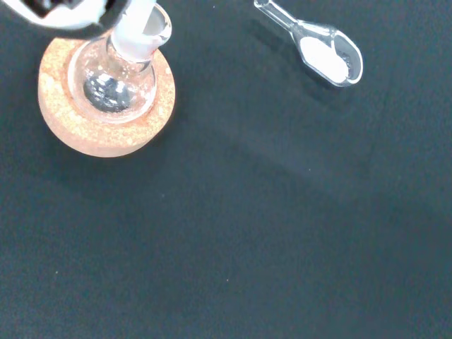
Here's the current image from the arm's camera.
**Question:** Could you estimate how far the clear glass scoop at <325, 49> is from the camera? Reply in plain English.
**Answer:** 364 millimetres, roughly.

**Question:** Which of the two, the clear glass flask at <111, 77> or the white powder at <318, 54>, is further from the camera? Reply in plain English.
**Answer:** It would be the white powder.

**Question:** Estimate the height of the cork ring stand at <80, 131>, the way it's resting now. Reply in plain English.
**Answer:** It's 31 millimetres tall.

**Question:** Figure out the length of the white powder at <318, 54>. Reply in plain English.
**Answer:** Estimated 51 millimetres.

